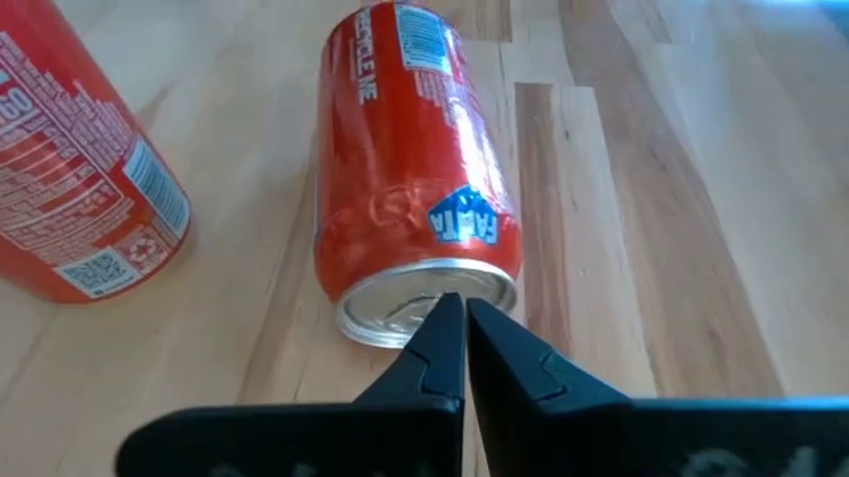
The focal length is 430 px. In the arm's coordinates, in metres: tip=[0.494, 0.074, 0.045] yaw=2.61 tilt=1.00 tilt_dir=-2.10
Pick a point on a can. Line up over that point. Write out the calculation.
Can: pixel (96, 212)
Spot straight below the gripper: (462, 379)
Offset right in the image ≈ -0.115 m
Offset up in the image ≈ 0.036 m
Image right, in the arm's axes = (cos(yaw), sin(yaw)) = (cos(2.61), sin(2.61)) = (-0.862, 0.507)
Image up, in the arm's axes = (-sin(yaw), cos(yaw)) = (-0.507, -0.862)
Move = offset right × image right + offset up × image up = -0.115 × (-0.862, 0.507) + 0.036 × (-0.507, -0.862) = (0.081, -0.089) m
Goal = tip + move = (0.494, 0.074) + (0.081, -0.089) = (0.575, -0.015) m
Distance to move = √(0.081² + (-0.089)²) = 0.120 m
Lined up before moving (within 0.02 m)? 0.120 ≥ 0.02, so no
